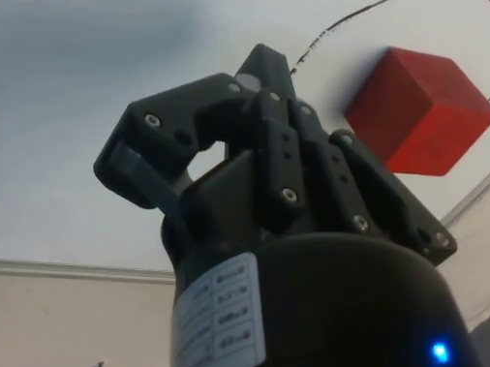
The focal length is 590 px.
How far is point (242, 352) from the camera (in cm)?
10.1
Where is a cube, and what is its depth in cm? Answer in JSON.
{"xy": [419, 112], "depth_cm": 30.6}
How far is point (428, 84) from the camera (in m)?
0.315
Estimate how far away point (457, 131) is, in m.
0.315
